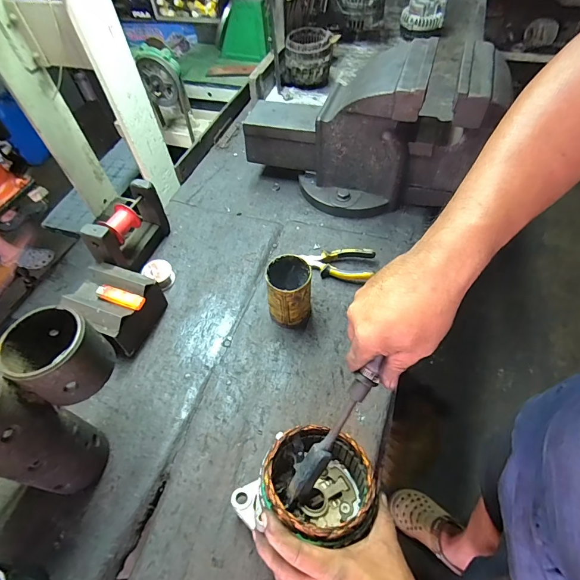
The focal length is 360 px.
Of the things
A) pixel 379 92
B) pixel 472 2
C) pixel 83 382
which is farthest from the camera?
pixel 472 2

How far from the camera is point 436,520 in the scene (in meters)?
1.088

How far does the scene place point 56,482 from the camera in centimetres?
45.1

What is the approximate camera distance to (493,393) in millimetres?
1375

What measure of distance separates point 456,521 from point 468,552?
118 millimetres

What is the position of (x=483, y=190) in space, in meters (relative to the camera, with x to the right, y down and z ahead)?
(0.160, -0.082, 0.295)

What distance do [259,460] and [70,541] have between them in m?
0.261

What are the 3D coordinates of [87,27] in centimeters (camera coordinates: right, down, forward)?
(-38.4, -49.7, 67.4)

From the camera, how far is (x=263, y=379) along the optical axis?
22.99 inches

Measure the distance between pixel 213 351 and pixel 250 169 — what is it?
519 mm

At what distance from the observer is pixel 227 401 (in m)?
0.564

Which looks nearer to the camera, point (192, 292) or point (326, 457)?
point (326, 457)

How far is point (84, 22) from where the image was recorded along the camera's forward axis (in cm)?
66.4

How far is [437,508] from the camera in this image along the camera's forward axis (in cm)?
111.3

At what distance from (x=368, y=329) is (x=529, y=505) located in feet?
1.114

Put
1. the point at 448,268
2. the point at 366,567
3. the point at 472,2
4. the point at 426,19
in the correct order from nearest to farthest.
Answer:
the point at 448,268 → the point at 366,567 → the point at 426,19 → the point at 472,2

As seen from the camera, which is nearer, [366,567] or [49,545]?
[366,567]

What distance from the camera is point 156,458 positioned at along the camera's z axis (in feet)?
1.691

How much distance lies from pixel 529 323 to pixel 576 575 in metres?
1.436

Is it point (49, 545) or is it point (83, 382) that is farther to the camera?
point (49, 545)

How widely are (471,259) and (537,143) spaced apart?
0.101 metres

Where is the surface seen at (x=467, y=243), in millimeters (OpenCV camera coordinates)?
(147, -38, 293)

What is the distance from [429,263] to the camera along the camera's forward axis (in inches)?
12.09
